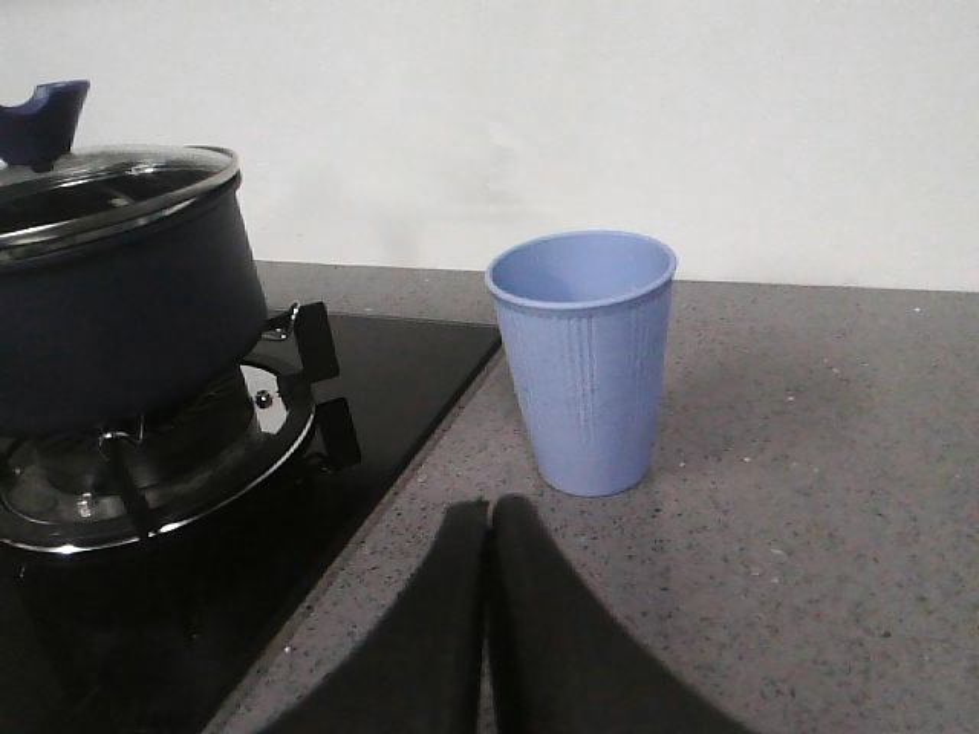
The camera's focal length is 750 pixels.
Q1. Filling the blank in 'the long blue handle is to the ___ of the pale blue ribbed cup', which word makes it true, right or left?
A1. left

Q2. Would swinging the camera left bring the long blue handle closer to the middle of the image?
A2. yes

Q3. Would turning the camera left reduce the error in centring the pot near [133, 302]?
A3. yes

